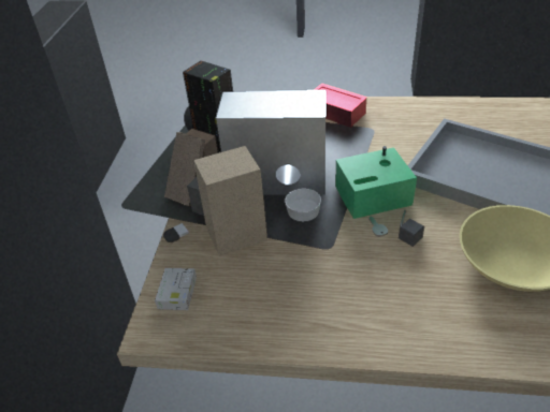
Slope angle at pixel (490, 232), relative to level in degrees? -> 32 deg
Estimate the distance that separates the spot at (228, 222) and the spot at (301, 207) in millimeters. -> 146mm
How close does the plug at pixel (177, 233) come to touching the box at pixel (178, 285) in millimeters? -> 65mm
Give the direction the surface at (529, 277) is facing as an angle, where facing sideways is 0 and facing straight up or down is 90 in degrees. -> 88 deg
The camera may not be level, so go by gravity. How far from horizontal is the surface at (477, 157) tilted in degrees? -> 0 deg
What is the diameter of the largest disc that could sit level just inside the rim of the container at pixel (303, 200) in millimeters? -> 53mm
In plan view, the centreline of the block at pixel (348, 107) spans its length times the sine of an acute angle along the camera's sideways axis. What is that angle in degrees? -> 50 deg
